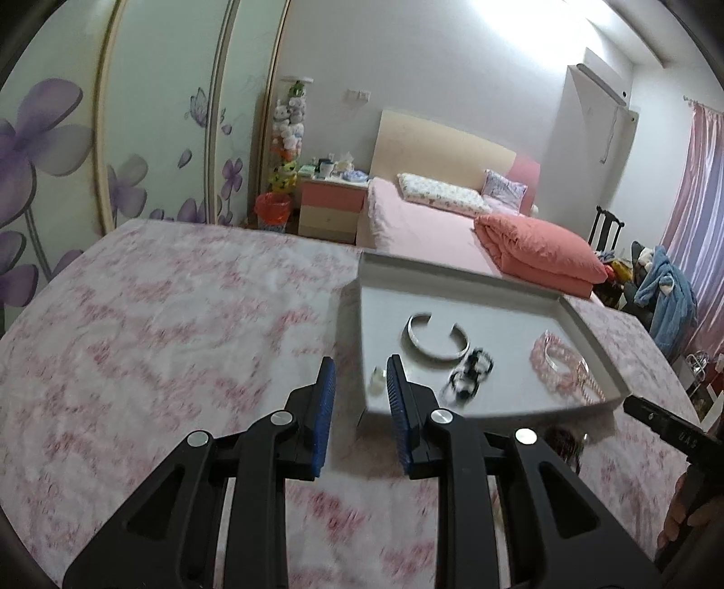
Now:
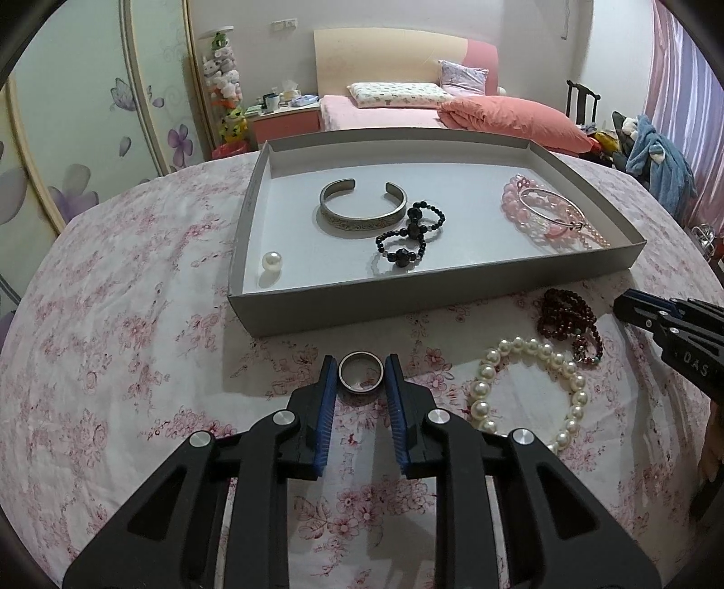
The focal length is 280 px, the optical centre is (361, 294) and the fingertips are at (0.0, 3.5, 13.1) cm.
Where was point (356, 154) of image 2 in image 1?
[430, 286]
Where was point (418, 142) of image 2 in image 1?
[476, 285]
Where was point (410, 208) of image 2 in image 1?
[471, 353]
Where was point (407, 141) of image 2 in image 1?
[468, 283]
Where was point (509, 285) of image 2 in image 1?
[529, 424]
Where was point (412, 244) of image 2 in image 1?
[469, 382]
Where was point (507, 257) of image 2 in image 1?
[529, 405]
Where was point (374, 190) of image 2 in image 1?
[443, 326]
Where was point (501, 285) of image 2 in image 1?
[525, 424]
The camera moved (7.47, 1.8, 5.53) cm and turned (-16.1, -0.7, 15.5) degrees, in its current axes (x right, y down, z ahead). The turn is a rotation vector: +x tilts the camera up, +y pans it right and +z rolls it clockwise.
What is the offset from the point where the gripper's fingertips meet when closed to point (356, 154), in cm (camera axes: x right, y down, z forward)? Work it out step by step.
Match in image 1: (430, 286)
Lens distortion: small
With the camera's turn undone = (430, 286) rotated by (16.1, 0.7, -15.5) degrees = (422, 185)
Disparity in x = 422 − 356 = 66 px
Pixels from centre = 422 − 361 = 61 px
Depth = (focal length × move right − pixels from centre × move ahead) / disparity = (280 × 7.47 − 61 × 5.53) / 66 = (2091.6 − 337.33) / 66 = 1754.27 / 66 = 26.6 cm
Right of the camera ≈ -0.4 cm
Down from the camera ≈ -14.6 cm
From the fingertips = (right, down, depth) − fingertips = (-0.4, -14.6, 26.6) − (0.0, 3.5, 13.1) = (-0.4, -18.1, 13.5) cm
Between the fingers? no
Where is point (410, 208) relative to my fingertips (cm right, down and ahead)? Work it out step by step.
Match in image 1: (471, 353)
Lens distortion: too large to triangulate
Estimated depth ≈ 19.4 cm
Right of the camera ≈ 3.6 cm
Down from the camera ≈ -6.2 cm
From the fingertips = (right, down, depth) − fingertips = (3.6, -6.2, 19.4) − (0.0, 3.5, 13.1) = (3.6, -9.7, 6.3) cm
Between the fingers? no
